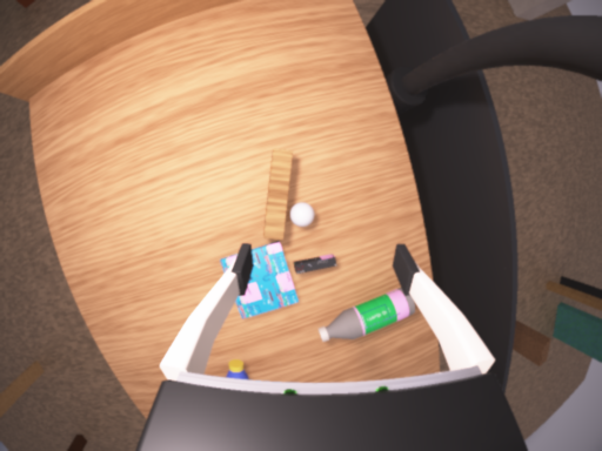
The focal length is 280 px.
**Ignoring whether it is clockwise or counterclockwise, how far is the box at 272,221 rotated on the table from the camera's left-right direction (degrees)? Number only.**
83

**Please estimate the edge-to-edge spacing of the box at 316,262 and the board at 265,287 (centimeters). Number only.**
1.1

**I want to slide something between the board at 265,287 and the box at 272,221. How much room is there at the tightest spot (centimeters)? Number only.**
0.9

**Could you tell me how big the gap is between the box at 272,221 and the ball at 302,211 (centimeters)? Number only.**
0.9

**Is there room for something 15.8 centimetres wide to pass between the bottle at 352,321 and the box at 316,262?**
no

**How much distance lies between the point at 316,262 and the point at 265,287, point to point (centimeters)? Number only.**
10.7

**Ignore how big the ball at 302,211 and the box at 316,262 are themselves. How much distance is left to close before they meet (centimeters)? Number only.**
6.6

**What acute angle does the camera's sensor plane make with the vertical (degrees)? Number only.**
79

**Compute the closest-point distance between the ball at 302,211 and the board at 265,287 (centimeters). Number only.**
4.3

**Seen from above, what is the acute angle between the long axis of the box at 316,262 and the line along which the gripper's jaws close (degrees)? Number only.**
9

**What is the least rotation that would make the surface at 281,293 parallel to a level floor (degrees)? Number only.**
0

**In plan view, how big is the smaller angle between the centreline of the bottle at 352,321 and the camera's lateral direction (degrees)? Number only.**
17

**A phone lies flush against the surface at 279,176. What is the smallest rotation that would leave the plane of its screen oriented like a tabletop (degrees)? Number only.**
0

